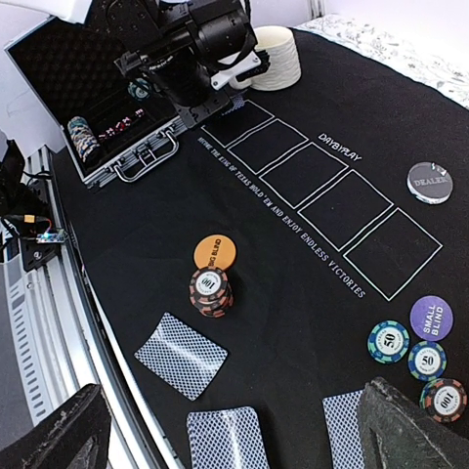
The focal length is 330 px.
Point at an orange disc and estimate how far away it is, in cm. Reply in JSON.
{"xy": [215, 251], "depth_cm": 37.9}
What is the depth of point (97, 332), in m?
0.36
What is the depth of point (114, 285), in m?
0.39
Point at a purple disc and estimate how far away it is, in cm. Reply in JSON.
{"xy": [430, 315], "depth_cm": 28.0}
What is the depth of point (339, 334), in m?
0.30
